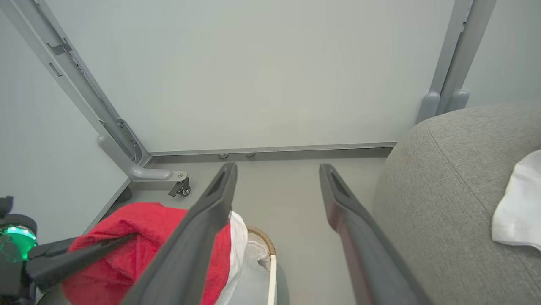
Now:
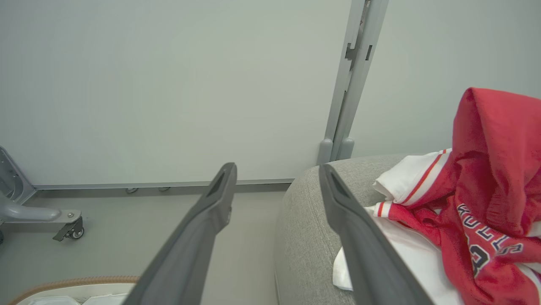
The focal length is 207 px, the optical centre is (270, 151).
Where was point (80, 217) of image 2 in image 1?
[187, 178]
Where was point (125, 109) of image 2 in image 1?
[218, 78]
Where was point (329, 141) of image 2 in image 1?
[435, 95]
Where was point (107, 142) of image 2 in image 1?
[204, 111]
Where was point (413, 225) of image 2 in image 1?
out of view
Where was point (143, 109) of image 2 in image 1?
[234, 76]
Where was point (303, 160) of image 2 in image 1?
[399, 120]
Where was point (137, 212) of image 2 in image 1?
hidden
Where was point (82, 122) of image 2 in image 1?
[183, 93]
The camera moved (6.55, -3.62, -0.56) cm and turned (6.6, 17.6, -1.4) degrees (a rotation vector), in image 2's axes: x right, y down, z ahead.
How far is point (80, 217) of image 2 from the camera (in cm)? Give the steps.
Match in image 1: (187, 178)
Lens distortion: too large to triangulate
Depth: about 55.8 cm
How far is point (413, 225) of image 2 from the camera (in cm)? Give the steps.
Match in image 1: out of view, so can't triangulate
Depth: about 20.7 cm
